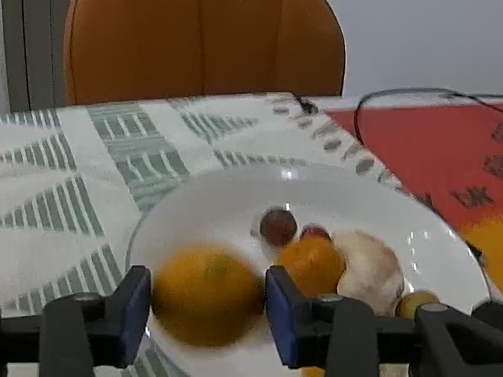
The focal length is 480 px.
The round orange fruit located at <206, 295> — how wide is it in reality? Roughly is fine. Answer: 3 centimeters or so.
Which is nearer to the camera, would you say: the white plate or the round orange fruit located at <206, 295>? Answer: I'd say the round orange fruit.
